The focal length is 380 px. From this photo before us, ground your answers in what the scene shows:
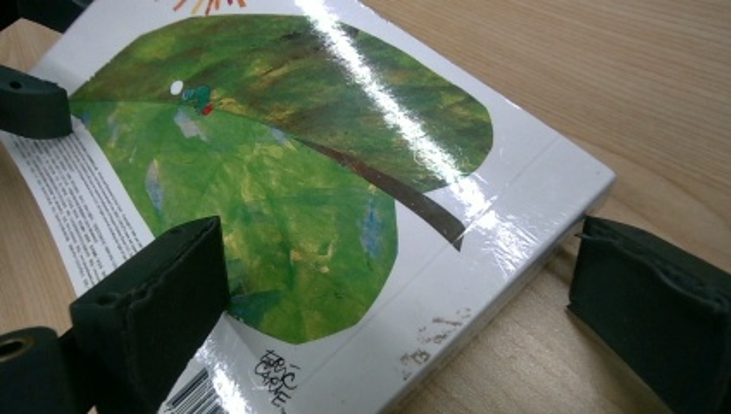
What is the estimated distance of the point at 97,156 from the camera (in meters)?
0.12

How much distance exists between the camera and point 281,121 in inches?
4.04

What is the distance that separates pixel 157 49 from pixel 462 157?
0.12 m

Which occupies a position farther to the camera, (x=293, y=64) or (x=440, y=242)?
(x=293, y=64)

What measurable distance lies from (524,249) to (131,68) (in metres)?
0.14

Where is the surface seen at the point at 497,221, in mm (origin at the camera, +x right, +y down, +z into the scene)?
(28, 3, 78)

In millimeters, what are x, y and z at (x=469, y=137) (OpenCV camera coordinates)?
(25, -16, 88)

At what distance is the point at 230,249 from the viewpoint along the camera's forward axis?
92 mm

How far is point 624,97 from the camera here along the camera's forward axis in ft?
0.40

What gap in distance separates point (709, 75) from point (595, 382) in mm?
105

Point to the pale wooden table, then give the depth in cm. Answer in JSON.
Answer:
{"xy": [604, 78], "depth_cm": 12.8}

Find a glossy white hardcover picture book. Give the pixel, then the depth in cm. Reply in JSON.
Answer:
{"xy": [345, 199], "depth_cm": 8.9}

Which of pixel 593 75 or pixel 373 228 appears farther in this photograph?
pixel 593 75

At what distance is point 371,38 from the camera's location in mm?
106

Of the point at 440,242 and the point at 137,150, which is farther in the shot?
the point at 137,150

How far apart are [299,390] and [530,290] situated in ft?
0.21

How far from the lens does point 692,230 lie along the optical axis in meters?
0.10

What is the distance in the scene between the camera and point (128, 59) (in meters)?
0.13

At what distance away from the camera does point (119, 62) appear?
0.13 metres
